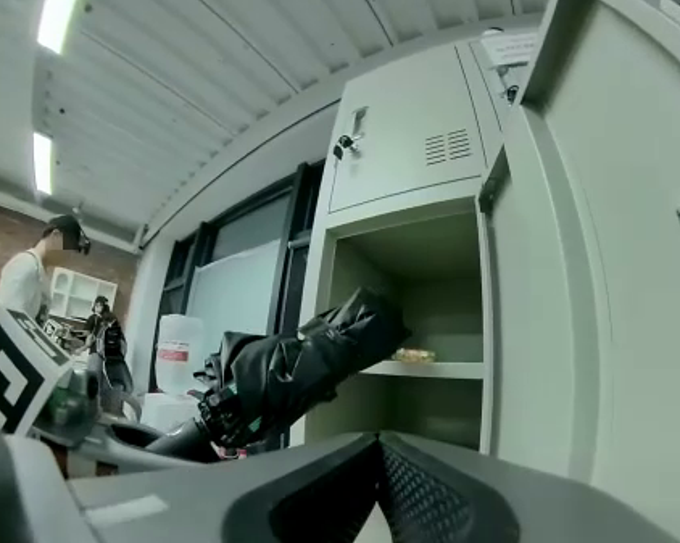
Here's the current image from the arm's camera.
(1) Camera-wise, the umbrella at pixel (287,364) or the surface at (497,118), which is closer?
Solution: the umbrella at pixel (287,364)
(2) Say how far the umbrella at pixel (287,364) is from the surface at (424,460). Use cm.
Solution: 14.0 centimeters
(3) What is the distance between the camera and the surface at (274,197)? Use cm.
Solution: 222.3 centimeters
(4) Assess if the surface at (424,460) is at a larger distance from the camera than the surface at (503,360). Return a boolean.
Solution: false
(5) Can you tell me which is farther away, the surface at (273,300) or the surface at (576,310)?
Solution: the surface at (273,300)
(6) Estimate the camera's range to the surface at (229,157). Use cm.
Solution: 210.2 centimeters
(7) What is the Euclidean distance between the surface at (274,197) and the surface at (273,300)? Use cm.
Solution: 111.6 centimeters
